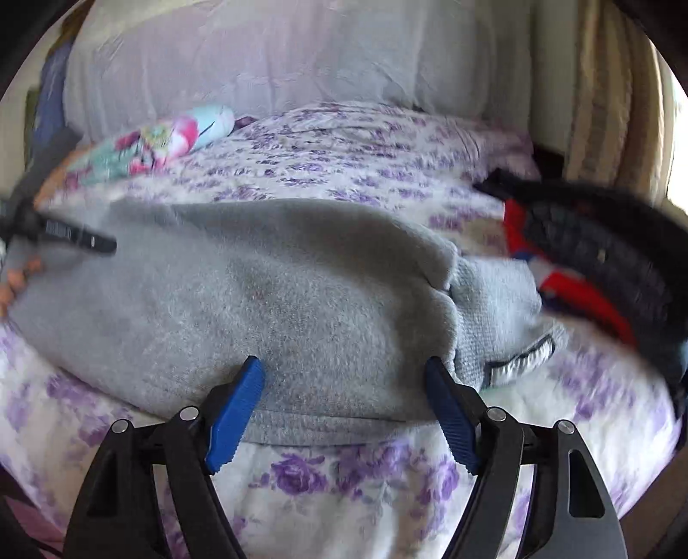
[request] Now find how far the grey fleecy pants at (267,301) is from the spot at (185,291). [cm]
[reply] Roughly 6 cm
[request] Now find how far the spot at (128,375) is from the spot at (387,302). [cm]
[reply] Roughly 14 cm
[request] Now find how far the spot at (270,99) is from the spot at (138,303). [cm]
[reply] Roughly 84 cm
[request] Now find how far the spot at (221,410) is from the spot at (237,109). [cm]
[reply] Roughly 96 cm
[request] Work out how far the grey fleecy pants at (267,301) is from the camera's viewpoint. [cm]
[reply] Roughly 14 cm
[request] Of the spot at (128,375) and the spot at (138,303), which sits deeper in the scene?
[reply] The spot at (138,303)
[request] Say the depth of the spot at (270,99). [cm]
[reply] Roughly 67 cm
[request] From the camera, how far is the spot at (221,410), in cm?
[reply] Roughly 7 cm
